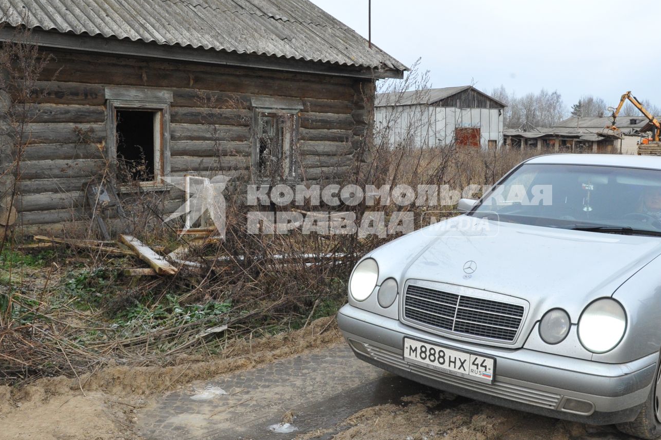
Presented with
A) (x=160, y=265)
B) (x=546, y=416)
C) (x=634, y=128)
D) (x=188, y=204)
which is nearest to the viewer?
(x=546, y=416)

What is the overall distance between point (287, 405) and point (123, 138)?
814 centimetres

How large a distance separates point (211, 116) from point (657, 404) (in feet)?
26.6

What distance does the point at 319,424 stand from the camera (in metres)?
3.76

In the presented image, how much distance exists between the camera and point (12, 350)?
14.4ft

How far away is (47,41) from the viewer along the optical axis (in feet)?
27.0

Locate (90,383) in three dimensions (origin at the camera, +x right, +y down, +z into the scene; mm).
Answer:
(-1594, 1083, 4241)

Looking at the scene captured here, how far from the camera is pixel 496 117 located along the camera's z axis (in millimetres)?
47867

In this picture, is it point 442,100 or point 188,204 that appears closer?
point 188,204

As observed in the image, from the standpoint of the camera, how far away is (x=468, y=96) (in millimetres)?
44956

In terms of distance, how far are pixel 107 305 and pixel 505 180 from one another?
371 centimetres

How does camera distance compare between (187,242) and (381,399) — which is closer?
(381,399)

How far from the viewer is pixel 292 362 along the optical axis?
4.88m

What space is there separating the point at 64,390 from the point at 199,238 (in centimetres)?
323

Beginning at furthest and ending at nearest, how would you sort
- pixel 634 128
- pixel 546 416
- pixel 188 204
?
1. pixel 634 128
2. pixel 188 204
3. pixel 546 416

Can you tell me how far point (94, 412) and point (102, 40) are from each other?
246 inches

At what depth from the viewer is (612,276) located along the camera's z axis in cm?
333

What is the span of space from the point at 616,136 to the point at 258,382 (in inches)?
1496

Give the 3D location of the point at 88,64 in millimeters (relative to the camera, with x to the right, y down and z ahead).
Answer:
(-3445, -2221, 9034)

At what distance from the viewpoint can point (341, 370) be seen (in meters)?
4.68

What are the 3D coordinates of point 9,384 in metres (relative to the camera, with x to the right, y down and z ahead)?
(-2.07, 1.06, 4.14)

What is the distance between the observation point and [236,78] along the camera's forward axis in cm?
1045

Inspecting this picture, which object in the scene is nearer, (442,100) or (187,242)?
(187,242)
